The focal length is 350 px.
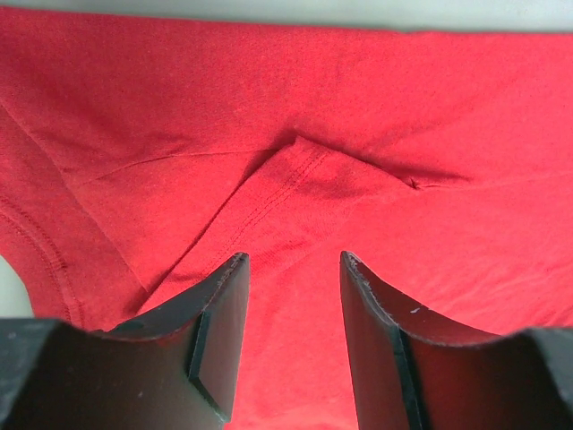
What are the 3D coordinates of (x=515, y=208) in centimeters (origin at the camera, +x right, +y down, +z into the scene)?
(20.6, -0.7, 31.8)

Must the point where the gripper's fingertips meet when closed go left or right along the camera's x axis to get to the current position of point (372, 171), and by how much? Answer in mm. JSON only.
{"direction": "right", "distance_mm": 51}

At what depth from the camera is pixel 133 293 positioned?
0.759 feet

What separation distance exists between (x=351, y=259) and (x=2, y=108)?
0.17m

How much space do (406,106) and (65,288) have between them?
0.804 ft

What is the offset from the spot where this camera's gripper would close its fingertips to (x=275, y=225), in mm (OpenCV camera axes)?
(-11, -13, 85)

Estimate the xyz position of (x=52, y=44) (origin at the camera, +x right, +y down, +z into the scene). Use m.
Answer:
(-0.108, -0.077, 0.156)

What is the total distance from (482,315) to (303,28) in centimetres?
36.3

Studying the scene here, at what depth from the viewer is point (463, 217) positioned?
301mm

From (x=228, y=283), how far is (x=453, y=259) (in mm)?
278

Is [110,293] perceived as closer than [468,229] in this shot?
Yes

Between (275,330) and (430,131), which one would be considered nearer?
(430,131)

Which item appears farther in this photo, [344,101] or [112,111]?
[344,101]

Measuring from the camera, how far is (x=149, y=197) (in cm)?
20.1

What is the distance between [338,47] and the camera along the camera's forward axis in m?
0.20

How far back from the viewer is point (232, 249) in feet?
0.77

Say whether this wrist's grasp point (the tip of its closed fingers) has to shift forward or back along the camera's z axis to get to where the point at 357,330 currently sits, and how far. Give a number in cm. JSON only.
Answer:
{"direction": "back", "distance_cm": 4.3}

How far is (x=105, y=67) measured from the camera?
16.6 centimetres

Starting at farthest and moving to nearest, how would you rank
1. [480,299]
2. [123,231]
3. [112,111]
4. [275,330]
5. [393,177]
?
[480,299], [275,330], [393,177], [123,231], [112,111]

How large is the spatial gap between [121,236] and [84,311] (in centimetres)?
6.3

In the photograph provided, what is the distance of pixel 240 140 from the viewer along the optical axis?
20.4cm

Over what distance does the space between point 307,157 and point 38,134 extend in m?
0.14

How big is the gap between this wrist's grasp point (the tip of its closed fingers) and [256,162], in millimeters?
86

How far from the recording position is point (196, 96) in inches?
7.29

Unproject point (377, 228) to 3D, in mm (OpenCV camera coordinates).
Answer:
(68, 10, 276)

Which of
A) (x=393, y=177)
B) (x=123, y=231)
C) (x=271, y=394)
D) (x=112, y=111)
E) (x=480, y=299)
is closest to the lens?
(x=112, y=111)

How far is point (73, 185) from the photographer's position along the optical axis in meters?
0.18
